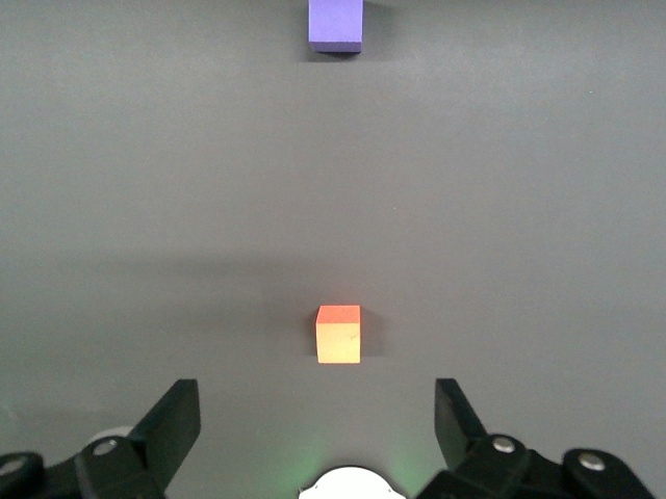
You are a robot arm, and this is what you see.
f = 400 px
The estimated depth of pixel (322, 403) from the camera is 0.657 m.
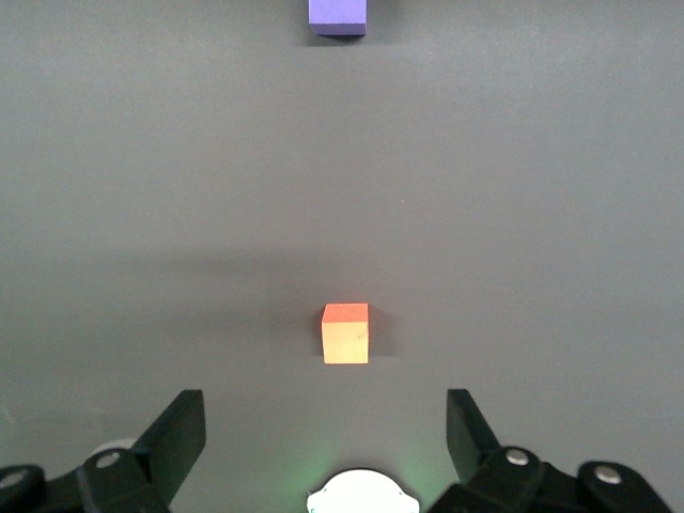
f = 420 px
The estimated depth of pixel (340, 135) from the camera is 0.530 m.
